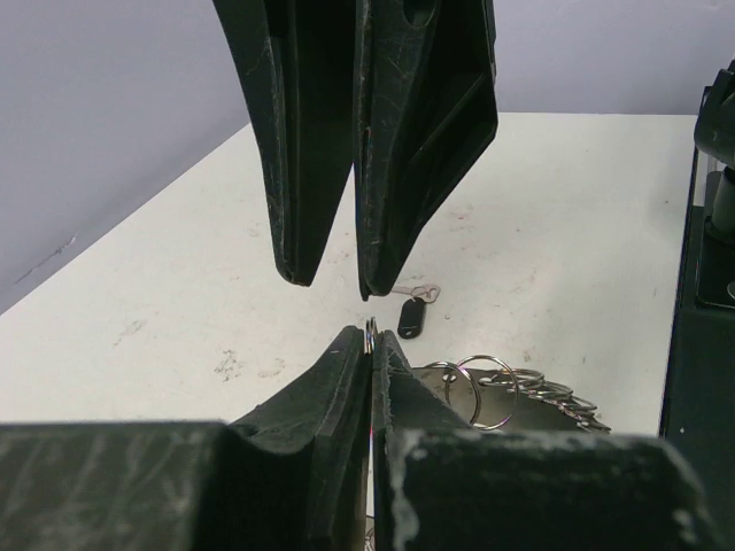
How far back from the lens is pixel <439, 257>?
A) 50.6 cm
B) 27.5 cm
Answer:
A) 50.6 cm
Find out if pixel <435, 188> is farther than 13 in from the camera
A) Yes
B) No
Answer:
B) No
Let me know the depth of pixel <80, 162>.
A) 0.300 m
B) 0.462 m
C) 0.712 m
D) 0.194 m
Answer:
C) 0.712 m
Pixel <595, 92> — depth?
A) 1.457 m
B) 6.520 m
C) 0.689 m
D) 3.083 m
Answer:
C) 0.689 m
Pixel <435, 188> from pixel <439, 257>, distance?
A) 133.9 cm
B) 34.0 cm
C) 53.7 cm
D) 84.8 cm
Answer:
B) 34.0 cm
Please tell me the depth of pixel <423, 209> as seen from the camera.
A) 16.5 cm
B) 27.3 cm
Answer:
A) 16.5 cm
